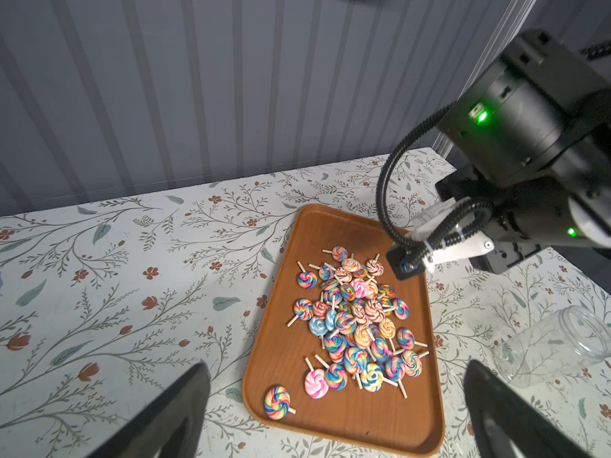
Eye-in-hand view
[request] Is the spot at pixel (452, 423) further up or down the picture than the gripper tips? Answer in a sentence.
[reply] In the picture, the spot at pixel (452, 423) appears further down.
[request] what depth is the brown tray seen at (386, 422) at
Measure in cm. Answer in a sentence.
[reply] The brown tray seen at (386, 422) sits about 28cm away.
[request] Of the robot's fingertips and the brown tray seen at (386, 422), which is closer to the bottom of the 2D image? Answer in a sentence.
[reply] The brown tray seen at (386, 422) is nearer the bottom of the 2D image than the robot's fingertips.
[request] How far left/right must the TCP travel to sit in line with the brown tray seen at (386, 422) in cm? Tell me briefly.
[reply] Maybe 6cm to the right.
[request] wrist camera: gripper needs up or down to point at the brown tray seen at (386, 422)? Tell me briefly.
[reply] Down, in the image.
